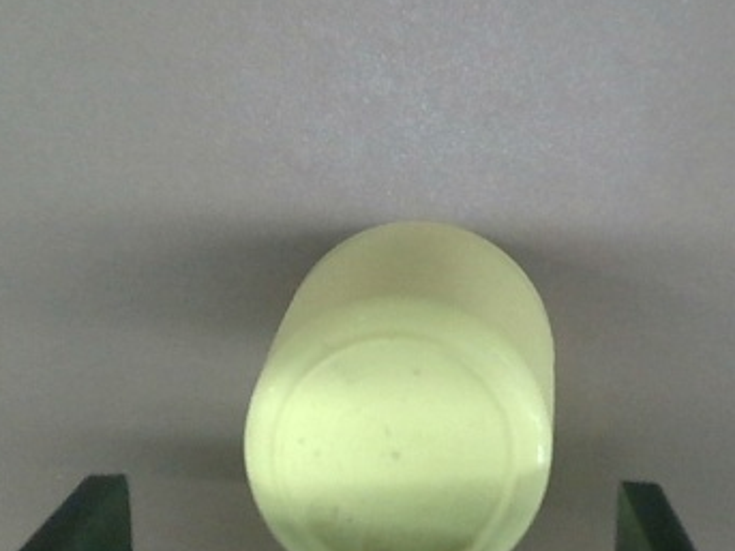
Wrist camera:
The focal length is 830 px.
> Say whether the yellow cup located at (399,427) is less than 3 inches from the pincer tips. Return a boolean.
true
